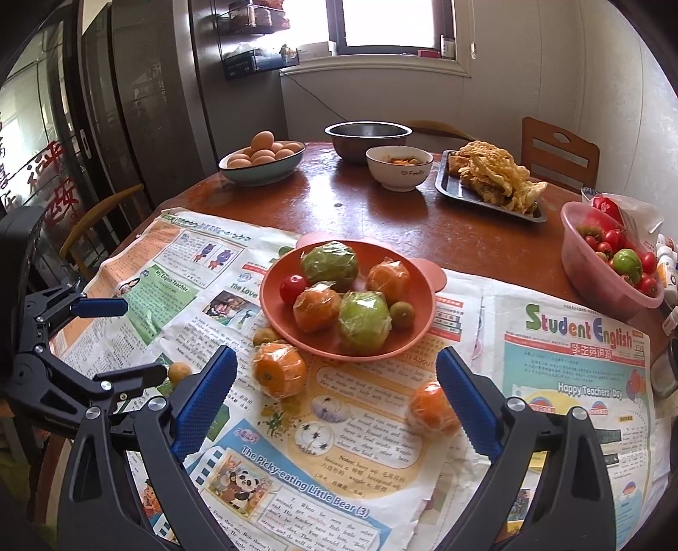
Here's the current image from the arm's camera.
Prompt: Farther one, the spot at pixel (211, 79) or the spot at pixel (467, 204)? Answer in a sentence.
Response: Of the pair the spot at pixel (211, 79) and the spot at pixel (467, 204), the one farther out is the spot at pixel (211, 79).

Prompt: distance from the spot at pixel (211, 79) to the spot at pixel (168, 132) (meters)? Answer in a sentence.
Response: The estimated distance from the spot at pixel (168, 132) to the spot at pixel (211, 79) is 0.247 m.

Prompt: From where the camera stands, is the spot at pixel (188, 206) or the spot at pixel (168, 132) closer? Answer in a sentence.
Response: The nearer to the camera, of the spot at pixel (188, 206) and the spot at pixel (168, 132), is the spot at pixel (188, 206).

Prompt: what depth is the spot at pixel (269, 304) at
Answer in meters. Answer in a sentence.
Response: The camera's distance to the spot at pixel (269, 304) comes out to 0.224 m.

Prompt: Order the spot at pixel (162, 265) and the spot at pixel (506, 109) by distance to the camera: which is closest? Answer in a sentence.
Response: In the comparison between the spot at pixel (162, 265) and the spot at pixel (506, 109), the closer to the camera is the spot at pixel (162, 265).

